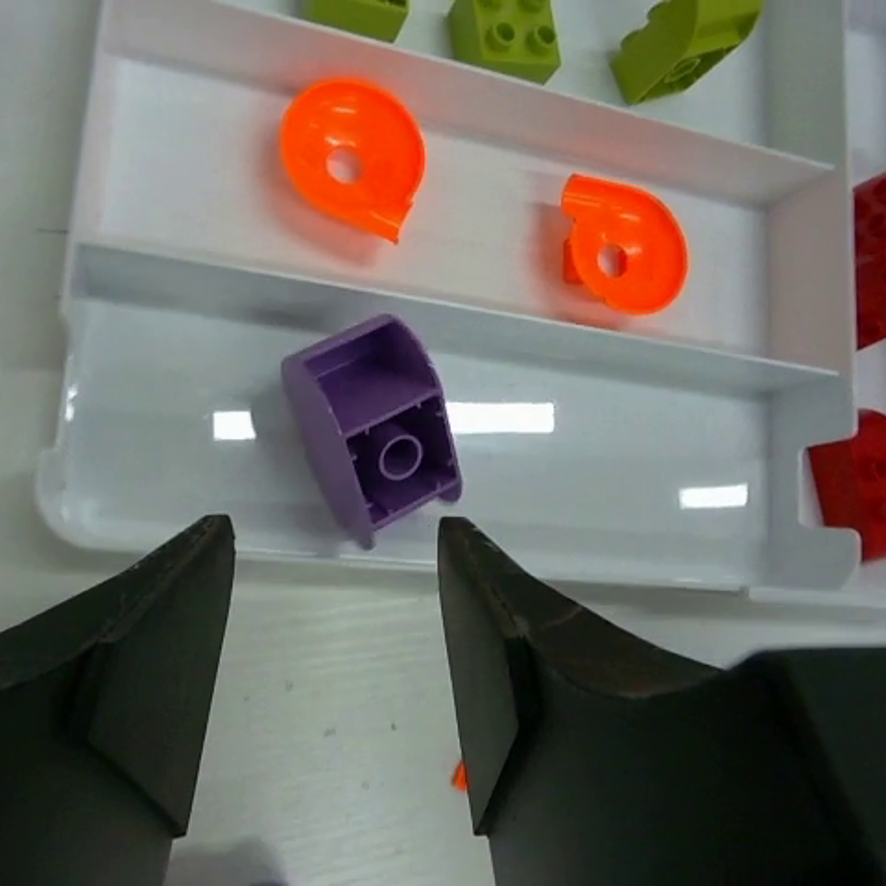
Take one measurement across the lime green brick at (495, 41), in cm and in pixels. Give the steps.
Physical size: about 3.6 cm
Endpoints: (453, 41), (556, 41)
Apparent size = 556 - 453 = 103 px
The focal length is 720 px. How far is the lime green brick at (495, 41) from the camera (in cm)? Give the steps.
Depth = focal length * physical size / apparent size = 720 * 3.6 / 103 = 25.2 cm
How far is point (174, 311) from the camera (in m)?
0.224
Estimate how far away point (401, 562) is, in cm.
23.1
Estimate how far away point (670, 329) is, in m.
0.276
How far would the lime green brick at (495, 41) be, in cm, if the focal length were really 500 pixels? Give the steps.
Depth = focal length * physical size / apparent size = 500 * 3.6 / 103 = 17.5 cm
